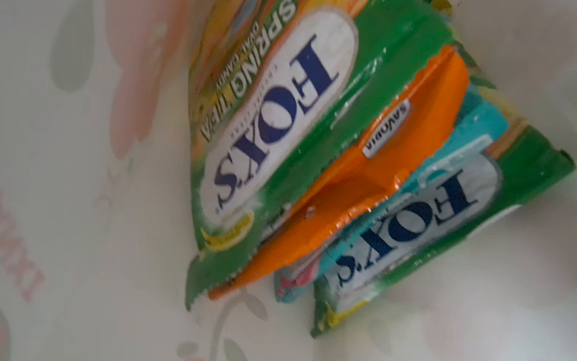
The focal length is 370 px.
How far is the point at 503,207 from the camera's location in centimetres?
14.2

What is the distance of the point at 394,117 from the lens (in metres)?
0.12

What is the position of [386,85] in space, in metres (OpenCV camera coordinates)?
(0.032, -0.029, 0.118)

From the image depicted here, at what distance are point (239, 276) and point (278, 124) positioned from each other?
0.06 m

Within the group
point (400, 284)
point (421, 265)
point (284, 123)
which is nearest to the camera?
point (284, 123)

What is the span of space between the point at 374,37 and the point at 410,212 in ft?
0.26

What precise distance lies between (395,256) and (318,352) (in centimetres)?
6.9

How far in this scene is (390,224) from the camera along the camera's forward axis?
170 mm

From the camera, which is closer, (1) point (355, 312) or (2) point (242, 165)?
(2) point (242, 165)

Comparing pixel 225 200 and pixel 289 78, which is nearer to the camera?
pixel 289 78

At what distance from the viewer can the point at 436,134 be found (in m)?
0.12

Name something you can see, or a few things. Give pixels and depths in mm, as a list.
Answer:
- orange packet (384, 164): 123 mm
- glossy crinkled snacks (272, 91): 144 mm

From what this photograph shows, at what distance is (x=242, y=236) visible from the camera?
0.15m

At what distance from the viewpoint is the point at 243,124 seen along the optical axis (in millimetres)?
156

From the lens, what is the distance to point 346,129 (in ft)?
0.41

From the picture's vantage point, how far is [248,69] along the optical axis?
0.16m

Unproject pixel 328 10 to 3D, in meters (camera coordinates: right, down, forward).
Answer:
(0.015, -0.057, 0.132)

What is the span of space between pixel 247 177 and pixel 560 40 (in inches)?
6.42
